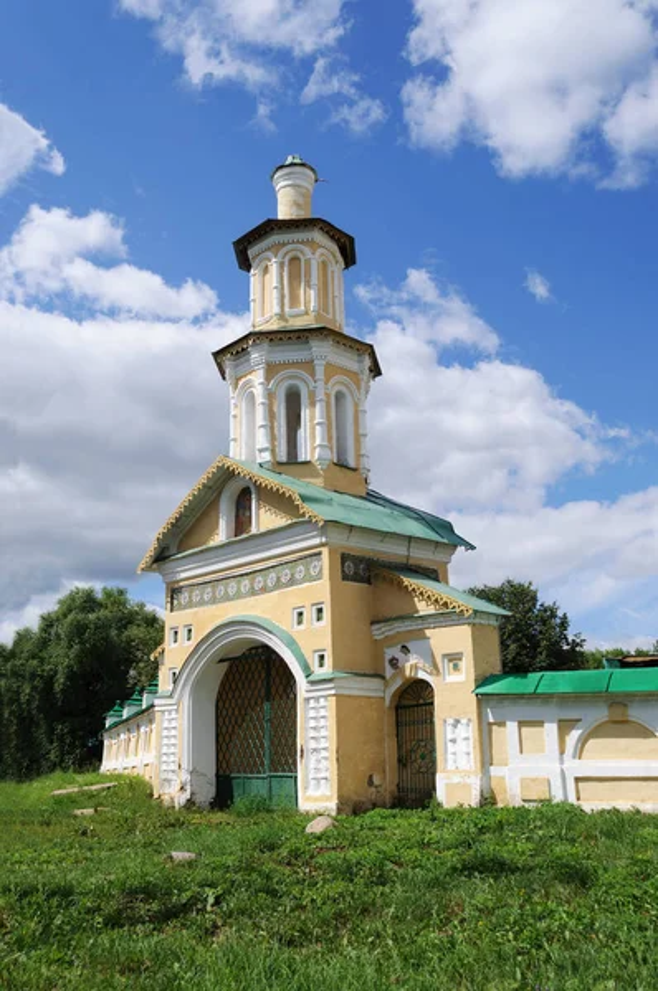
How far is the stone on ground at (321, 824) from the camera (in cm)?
1119.5
